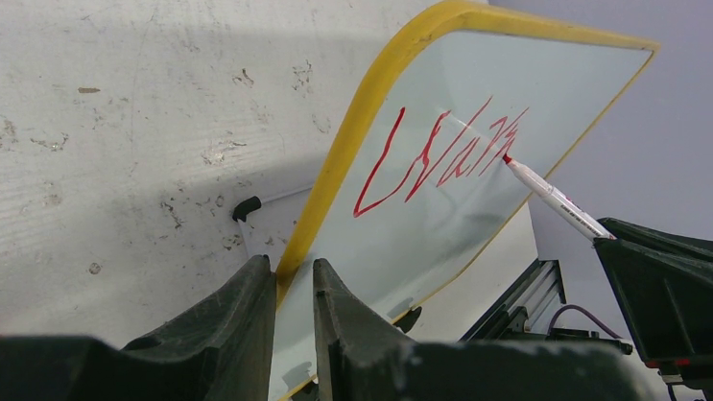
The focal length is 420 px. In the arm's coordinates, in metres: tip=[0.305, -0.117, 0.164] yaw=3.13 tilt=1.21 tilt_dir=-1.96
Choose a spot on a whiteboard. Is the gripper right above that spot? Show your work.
Whiteboard: at (492, 81)
Going straight down, the gripper lands at: (291, 265)
Error right in the image ≈ 0.041 m
Error up in the image ≈ 0.064 m
Image right, in the arm's axes = (cos(yaw), sin(yaw)) = (cos(3.13), sin(3.13)) = (-1.000, 0.012)
Image up, in the arm's axes = (-sin(yaw), cos(yaw)) = (-0.012, -1.000)
Move = error right · image right + error up · image up = 0.041 · (-1.000, 0.012) + 0.064 · (-0.012, -1.000) = (-0.042, -0.064) m
Target = tip + move = (0.305, -0.117) + (-0.042, -0.064) = (0.263, -0.181) m
Length of the move = √((-0.042)² + (-0.064)²) = 0.077 m
Lined up (within 0.02 m)? 0.077 ≥ 0.02, so no
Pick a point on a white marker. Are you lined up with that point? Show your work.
White marker: at (586, 224)
Going straight down, the gripper lands at: (291, 265)
Error right in the image ≈ 0.180 m
Error up in the image ≈ 0.029 m
Image right, in the arm's axes = (cos(yaw), sin(yaw)) = (cos(3.13), sin(3.13)) = (-1.000, 0.012)
Image up, in the arm's axes = (-sin(yaw), cos(yaw)) = (-0.012, -1.000)
Move = error right · image right + error up · image up = 0.180 · (-1.000, 0.012) + 0.029 · (-0.012, -1.000) = (-0.180, -0.027) m
Target = tip + move = (0.305, -0.117) + (-0.180, -0.027) = (0.125, -0.144) m
Length of the move = √((-0.180)² + (-0.027)²) = 0.182 m
Lined up (within 0.02 m)? 0.182 ≥ 0.02, so no
